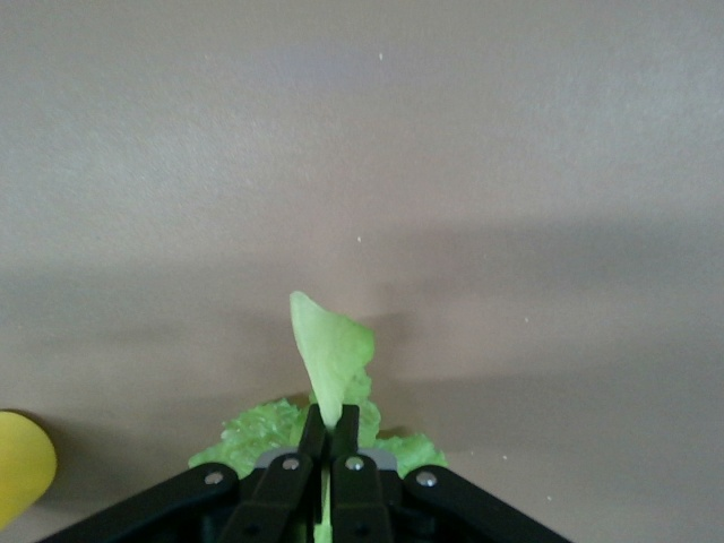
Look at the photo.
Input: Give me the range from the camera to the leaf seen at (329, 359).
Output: Around 16.8 cm
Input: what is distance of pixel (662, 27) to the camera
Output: Around 16.6 cm
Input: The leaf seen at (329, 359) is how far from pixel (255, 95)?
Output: Around 10.9 cm
